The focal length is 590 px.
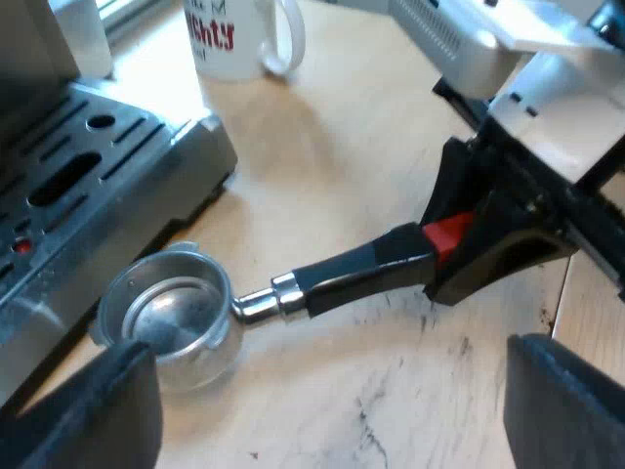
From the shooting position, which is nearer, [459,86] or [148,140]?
[459,86]

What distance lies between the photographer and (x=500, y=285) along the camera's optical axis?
37.7cm

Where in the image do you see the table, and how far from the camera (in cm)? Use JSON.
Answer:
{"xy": [391, 157], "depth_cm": 46.8}

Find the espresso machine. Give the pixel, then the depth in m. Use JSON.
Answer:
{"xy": [89, 195], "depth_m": 0.351}

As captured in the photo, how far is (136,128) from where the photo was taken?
0.397 metres

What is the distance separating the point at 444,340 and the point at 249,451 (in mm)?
128

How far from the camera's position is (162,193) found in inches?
14.59

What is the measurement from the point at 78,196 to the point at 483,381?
0.255m

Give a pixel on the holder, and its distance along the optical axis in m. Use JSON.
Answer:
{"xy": [294, 291], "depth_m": 0.281}

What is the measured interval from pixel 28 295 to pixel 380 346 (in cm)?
19.0

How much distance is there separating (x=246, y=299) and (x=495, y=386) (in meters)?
0.148

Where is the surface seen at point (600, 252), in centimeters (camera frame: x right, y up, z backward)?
(11.5, -0.1, -24.6)

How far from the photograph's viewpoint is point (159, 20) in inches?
24.66

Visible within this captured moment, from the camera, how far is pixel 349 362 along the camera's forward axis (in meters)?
0.337

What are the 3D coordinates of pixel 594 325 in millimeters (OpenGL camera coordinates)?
(163, -46, -356)

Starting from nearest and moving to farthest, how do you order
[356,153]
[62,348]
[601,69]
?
1. [601,69]
2. [62,348]
3. [356,153]

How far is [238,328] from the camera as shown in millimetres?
280

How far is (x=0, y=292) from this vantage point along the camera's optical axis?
0.985ft

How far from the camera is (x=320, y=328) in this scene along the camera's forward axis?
35.3 cm

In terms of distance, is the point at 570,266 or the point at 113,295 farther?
the point at 570,266
